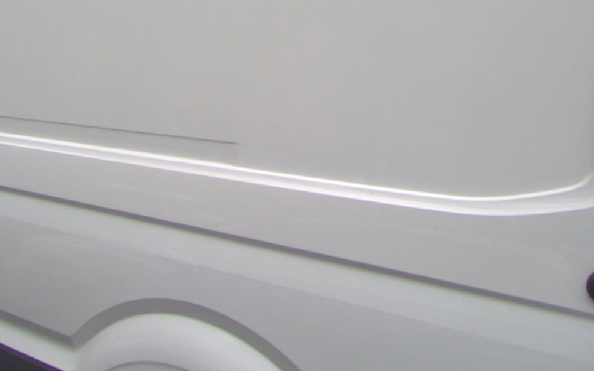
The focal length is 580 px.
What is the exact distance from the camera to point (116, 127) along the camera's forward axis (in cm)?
171

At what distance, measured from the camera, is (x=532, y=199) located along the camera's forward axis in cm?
126

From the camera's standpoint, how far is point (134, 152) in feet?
5.46

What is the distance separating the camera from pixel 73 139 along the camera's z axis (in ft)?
6.24

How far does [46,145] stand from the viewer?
6.44 feet

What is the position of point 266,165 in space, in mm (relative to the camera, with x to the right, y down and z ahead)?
(-85, -53, 1591)

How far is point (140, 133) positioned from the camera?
166 centimetres

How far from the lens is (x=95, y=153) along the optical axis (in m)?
1.70

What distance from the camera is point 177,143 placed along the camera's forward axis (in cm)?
148

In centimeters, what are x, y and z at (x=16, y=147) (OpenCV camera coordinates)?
(-100, -13, 204)

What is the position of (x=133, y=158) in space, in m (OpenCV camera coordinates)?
(-0.52, -0.08, 1.82)

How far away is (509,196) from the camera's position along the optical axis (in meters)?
1.30
